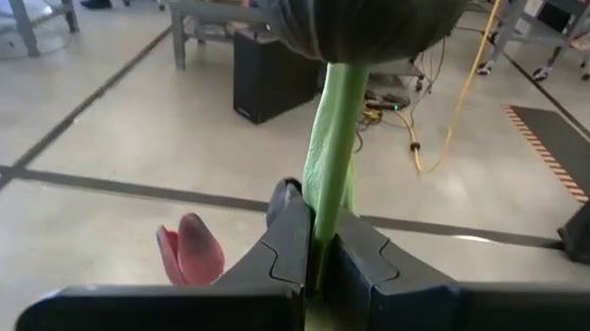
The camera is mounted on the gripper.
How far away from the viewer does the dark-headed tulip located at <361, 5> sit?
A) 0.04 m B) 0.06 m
B
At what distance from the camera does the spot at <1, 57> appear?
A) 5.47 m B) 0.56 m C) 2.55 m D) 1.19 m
C
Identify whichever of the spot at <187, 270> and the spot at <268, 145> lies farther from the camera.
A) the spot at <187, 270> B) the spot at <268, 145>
B
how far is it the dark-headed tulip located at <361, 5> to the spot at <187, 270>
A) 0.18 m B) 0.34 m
A
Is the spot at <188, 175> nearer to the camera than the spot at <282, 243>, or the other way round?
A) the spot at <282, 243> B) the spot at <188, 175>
A
